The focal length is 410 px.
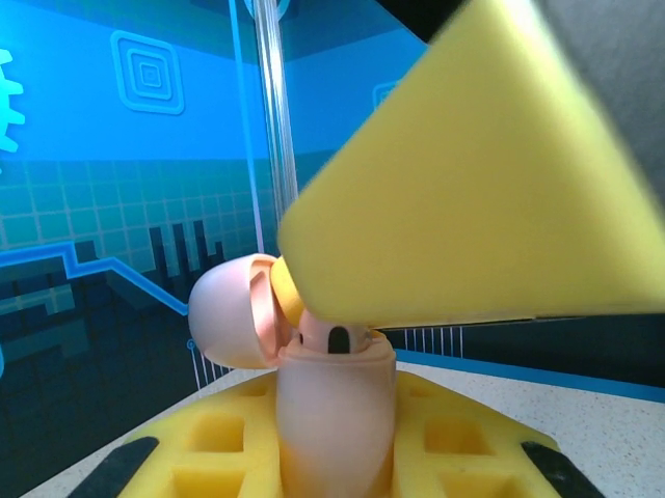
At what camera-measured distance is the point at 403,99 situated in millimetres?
39

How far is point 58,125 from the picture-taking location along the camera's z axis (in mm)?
527

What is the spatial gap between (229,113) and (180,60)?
0.125 metres

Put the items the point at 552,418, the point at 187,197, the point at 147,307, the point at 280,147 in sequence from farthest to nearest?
the point at 280,147, the point at 187,197, the point at 147,307, the point at 552,418

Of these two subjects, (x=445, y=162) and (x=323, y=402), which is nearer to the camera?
(x=445, y=162)

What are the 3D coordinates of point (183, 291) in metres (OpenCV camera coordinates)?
(-0.254, 0.073, 0.688)

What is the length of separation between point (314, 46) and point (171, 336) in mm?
605

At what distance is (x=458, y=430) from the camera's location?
0.231 feet

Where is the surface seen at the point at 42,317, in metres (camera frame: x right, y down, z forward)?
(-0.369, 0.089, 0.509)

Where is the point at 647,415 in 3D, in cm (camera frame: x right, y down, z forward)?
(41.2, 21.9, 52.3)

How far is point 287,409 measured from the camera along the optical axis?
2.56 inches

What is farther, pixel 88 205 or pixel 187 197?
pixel 187 197

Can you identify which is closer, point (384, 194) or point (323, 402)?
point (384, 194)

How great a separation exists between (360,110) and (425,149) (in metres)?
0.775

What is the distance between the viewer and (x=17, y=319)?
0.487 m

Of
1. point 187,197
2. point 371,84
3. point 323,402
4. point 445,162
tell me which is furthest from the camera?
point 371,84

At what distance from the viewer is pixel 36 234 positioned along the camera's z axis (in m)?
0.505

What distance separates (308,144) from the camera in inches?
33.30

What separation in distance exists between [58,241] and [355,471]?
1.940ft

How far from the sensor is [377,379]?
6.4 cm

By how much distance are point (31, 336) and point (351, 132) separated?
23.85 inches

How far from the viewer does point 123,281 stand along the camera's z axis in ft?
1.965

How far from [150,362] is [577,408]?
632 millimetres
